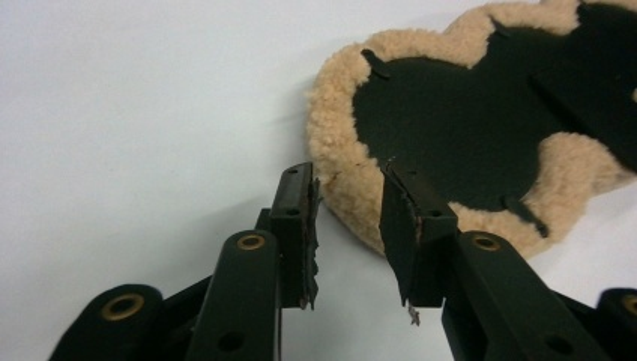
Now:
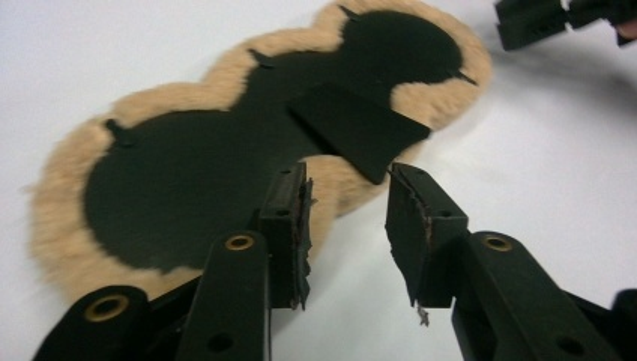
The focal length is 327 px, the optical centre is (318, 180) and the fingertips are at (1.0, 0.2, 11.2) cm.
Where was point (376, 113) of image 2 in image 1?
[630, 106]
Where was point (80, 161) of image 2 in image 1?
[350, 80]
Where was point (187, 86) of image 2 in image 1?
[436, 35]
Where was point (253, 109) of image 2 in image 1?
[494, 72]
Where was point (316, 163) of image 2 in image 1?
[572, 140]
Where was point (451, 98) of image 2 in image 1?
out of view
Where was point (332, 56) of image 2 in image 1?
[565, 40]
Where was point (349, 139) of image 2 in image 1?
[606, 124]
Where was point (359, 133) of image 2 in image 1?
[615, 121]
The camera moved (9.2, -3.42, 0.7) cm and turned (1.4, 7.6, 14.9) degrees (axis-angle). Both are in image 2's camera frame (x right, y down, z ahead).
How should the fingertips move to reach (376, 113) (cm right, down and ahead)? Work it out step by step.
Same point in image 1: (630, 106)
Lens distortion: small
Corrected for the turn = (630, 106) rotated by (-1.4, -7.6, -14.9) degrees = (530, 57)
Shift in x = 530 - 376 = 154 px
Pixels from centre = 530 - 318 = 212 px
Depth = (focal length * move right - pixels from centre * move ahead) / shift = (327 * 9.2 - 212 * 0.7) / 154 = (3008.4 - 148.4) / 154 = 2860 / 154 = 18.6 cm
Right of the camera = (x - centre x) * depth / focal length = (376 - 318) * 18.6 / 327 = 3.3 cm
Down from the camera = (y - centre y) * depth / focal length = (113 - 180) * 18.6 / 327 = -3.8 cm
From the fingertips = (right, down, depth) - fingertips = (3.3, -3.8, 18.6) - (1.0, 0.2, 11.2) = (2.3, -4.0, 7.4) cm
Between the fingers? no
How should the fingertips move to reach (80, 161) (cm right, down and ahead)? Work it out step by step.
Same point in image 1: (350, 80)
Lens distortion: small
Corrected for the turn = (350, 80) rotated by (-1.4, -7.6, -14.9) degrees = (281, 89)
Shift in x = 281 - 80 = 201 px
Pixels from centre = 281 - 318 = -37 px
Depth = (focal length * move right - pixels from centre * move ahead) / shift = (327 * 9.2 - (-37) * 0.7) / 201 = (3008.4 - (-25.9)) / 201 = 3034.3 / 201 = 15.1 cm
Right of the camera = (x - centre x) * depth / focal length = (80 - 318) * 15.1 / 327 = -11.0 cm
Down from the camera = (y - centre y) * depth / focal length = (161 - 180) * 15.1 / 327 = -0.9 cm
From the fingertips = (right, down, depth) - fingertips = (-11.0, -0.9, 15.1) - (1.0, 0.2, 11.2) = (-12.0, -1.1, 3.9) cm
Between the fingers? no
